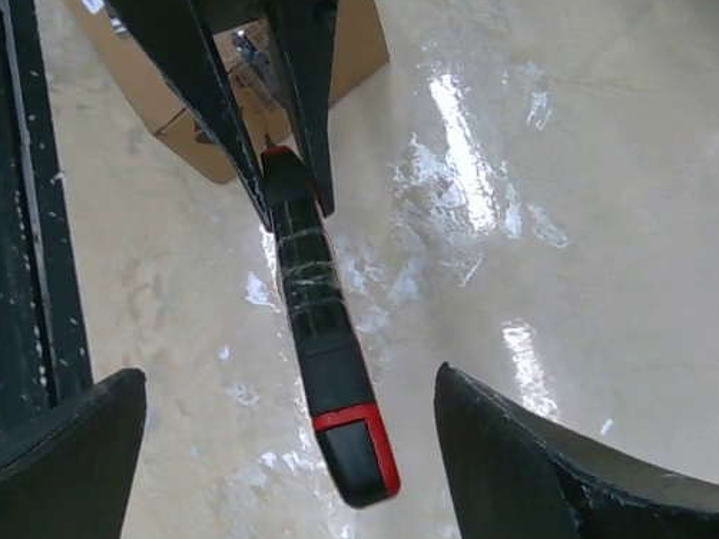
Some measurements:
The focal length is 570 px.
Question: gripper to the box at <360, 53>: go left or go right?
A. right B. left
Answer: A. right

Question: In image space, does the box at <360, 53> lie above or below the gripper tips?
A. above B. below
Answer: A. above

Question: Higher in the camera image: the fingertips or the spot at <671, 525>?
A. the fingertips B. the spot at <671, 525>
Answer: A. the fingertips

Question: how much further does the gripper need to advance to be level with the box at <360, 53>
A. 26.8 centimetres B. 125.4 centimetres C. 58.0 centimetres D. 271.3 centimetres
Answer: A. 26.8 centimetres

